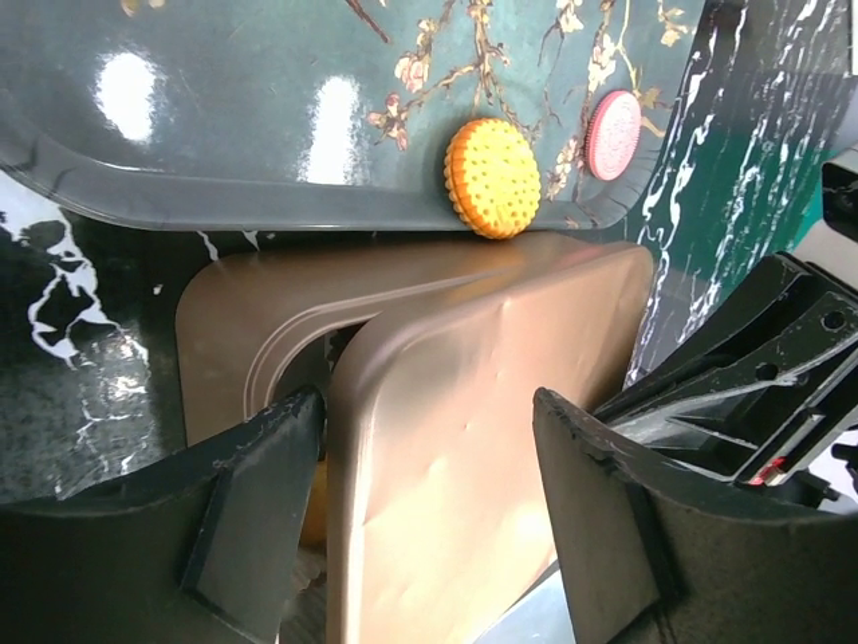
**Question:** With the camera held level facing north, which way from centre lies the tin at [221, 353], west or east?
**Answer:** West.

**Question:** Would the tray at [200, 172] mostly fit inside a crop of the image's left half?
**Answer:** Yes.

